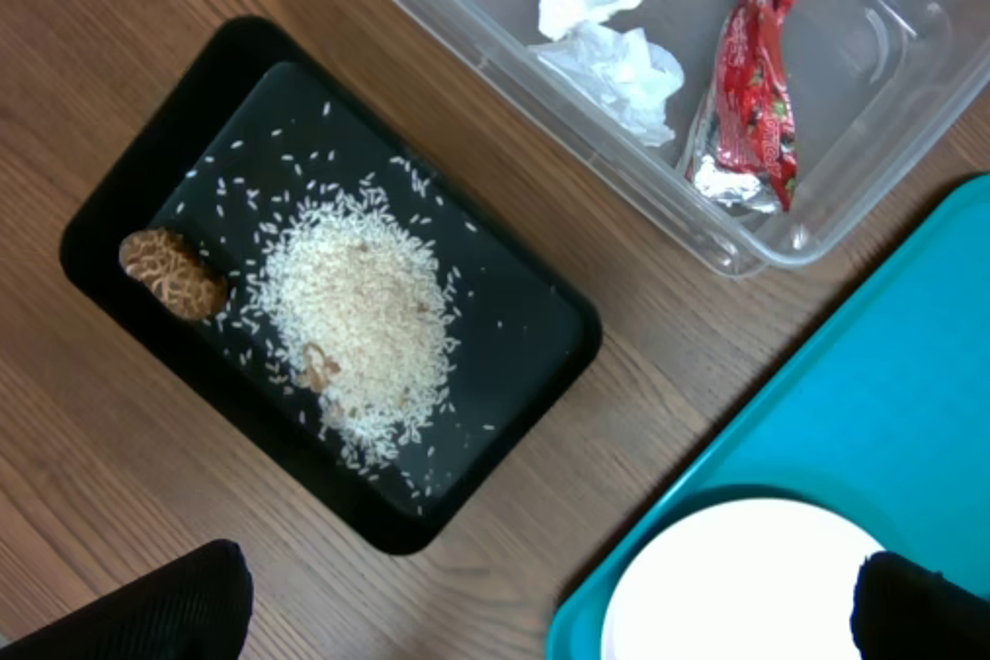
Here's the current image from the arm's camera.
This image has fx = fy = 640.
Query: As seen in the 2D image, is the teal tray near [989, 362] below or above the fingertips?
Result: The teal tray near [989, 362] appears above the fingertips in the 2D image.
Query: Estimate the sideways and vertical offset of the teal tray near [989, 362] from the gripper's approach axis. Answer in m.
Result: Move the gripper 0.255 m to the right and 0.095 m down.
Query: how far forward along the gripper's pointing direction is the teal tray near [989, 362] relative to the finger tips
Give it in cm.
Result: 26.0 cm or so.
